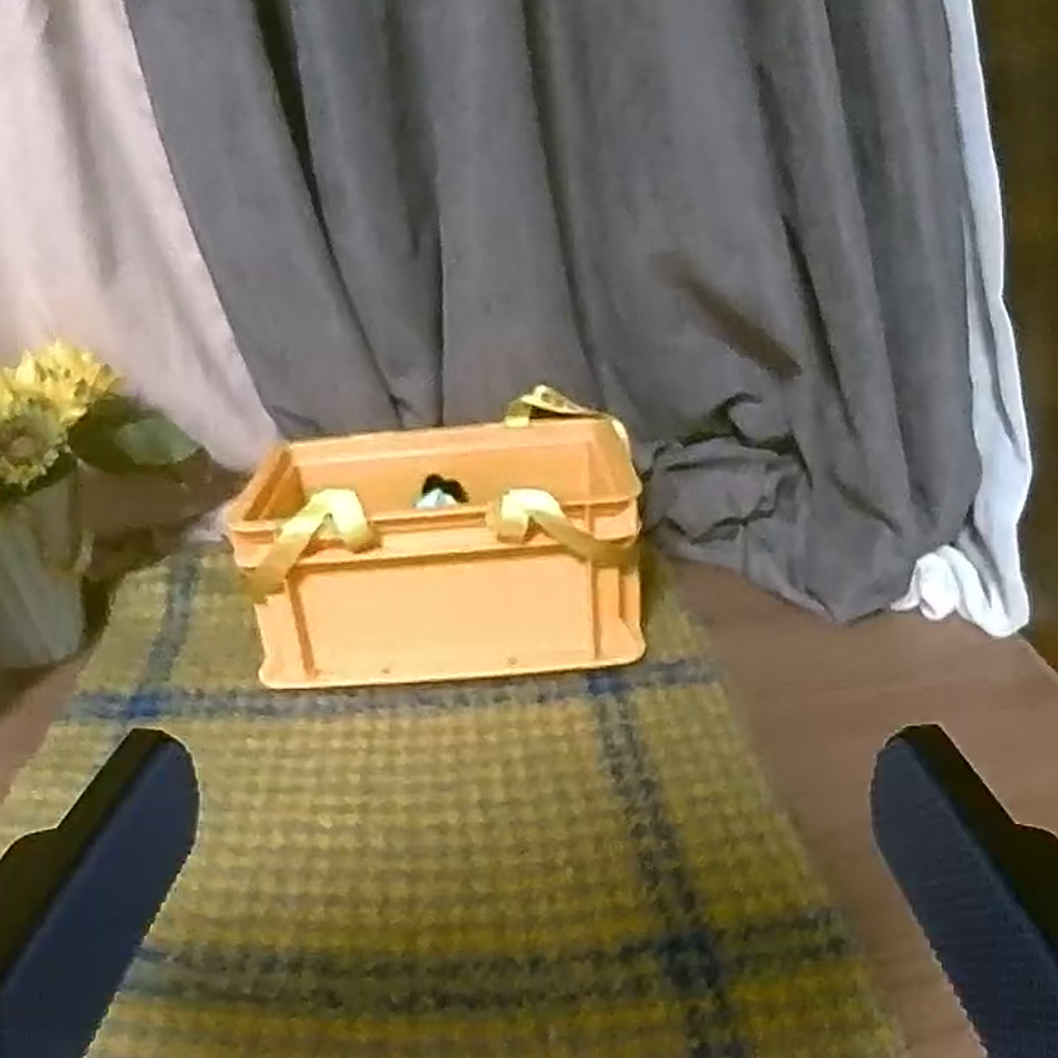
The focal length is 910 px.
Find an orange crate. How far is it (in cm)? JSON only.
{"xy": [459, 584], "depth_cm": 63.9}
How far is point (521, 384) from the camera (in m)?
0.790
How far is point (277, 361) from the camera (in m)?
0.802
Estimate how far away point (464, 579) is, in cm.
63.6
